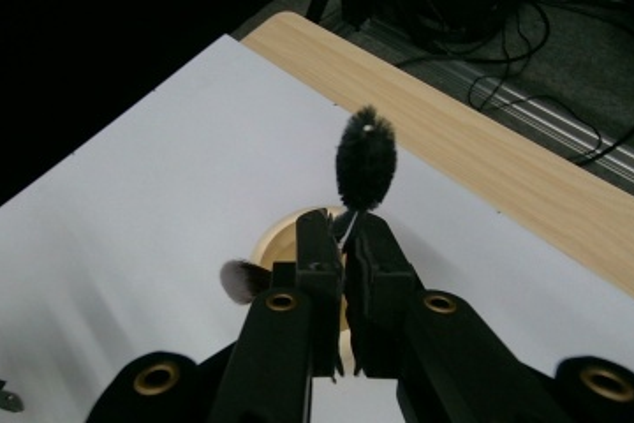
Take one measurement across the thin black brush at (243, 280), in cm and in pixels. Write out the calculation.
Real size ~ 2.4 cm
Opposite edges: (234, 300), (252, 263)
Apparent size = sqrt((252 - 234)**2 + (300 - 263)**2) = 41 px
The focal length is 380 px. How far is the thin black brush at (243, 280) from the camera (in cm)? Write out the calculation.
Depth = focal length * real size / apparent size = 380 * 2.4 / 41 = 22.2 cm
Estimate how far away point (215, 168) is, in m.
0.42
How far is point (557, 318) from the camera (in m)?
0.29
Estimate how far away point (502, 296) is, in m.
0.30
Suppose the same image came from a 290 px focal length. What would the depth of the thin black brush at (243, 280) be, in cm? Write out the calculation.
Depth = focal length * real size / apparent size = 290 * 2.4 / 41 = 17.0 cm
